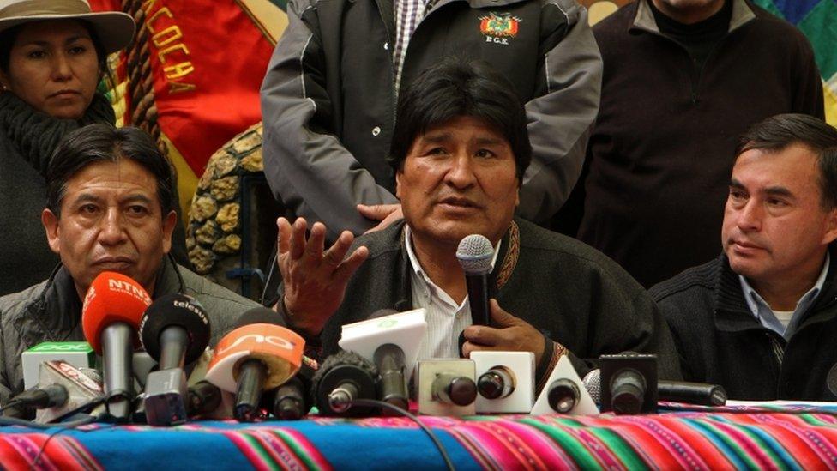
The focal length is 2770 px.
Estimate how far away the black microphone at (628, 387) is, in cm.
455.5
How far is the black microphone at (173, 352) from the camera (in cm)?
433.6
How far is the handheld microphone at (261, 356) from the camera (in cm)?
422.3
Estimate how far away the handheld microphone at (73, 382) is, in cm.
445.3
